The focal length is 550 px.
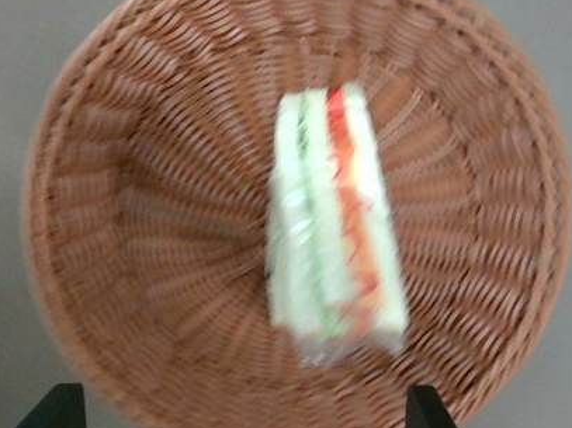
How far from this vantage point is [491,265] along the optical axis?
1.045ft

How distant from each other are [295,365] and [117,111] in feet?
0.62

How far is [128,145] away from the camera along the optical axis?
324mm

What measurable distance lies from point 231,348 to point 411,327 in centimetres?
11.4

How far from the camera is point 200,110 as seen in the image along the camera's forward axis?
1.049ft

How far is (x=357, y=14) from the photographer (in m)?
0.29

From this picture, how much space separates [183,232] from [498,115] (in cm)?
19.1

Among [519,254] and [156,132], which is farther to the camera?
[156,132]

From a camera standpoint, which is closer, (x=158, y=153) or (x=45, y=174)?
(x=45, y=174)

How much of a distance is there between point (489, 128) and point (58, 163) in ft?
0.77

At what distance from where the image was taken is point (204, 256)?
0.33m

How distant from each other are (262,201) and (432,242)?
106 millimetres

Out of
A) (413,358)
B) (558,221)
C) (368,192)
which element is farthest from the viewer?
(413,358)

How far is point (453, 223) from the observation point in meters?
0.33

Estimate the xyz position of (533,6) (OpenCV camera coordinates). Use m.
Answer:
(0.143, -0.120, 0.312)

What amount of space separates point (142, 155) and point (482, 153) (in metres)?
0.20

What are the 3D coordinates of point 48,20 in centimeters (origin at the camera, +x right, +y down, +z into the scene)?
(-14.1, -11.5, 32.4)

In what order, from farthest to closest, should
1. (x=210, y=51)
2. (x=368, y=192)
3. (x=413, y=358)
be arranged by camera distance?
(x=413, y=358)
(x=210, y=51)
(x=368, y=192)

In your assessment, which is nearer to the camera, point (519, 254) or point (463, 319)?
point (519, 254)

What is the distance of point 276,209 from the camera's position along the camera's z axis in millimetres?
277

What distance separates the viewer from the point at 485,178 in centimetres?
31.4

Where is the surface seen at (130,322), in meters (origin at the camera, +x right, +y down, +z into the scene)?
(-0.095, 0.066, 0.332)

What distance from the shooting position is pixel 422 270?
331mm
